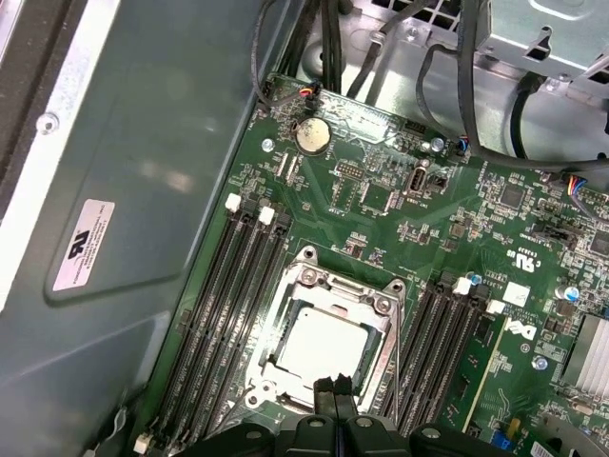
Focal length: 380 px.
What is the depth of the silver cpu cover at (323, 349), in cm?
22.2
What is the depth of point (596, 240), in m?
0.218
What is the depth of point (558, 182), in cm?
22.0
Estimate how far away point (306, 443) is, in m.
0.096
